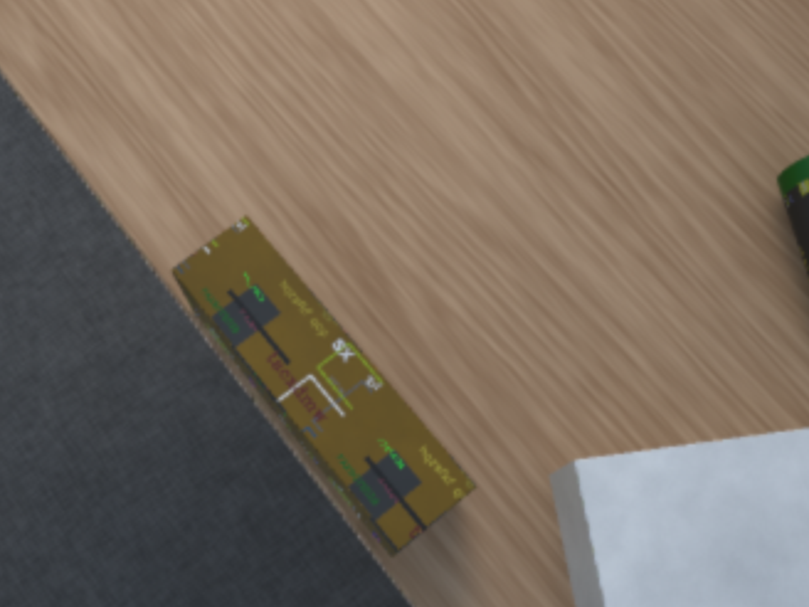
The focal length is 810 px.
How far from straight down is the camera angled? 21°
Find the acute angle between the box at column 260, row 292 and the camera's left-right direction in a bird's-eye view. 50°
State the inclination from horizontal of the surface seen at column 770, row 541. 0°
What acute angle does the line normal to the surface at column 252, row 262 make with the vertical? 0°
